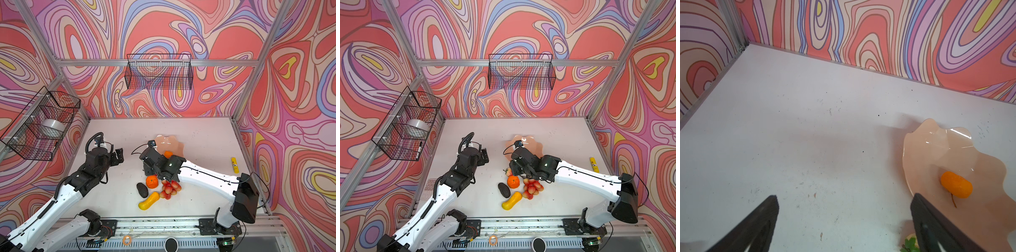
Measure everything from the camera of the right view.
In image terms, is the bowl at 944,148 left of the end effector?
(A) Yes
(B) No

B

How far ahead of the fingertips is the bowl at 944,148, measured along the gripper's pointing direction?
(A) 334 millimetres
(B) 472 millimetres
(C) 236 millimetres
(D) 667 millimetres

C

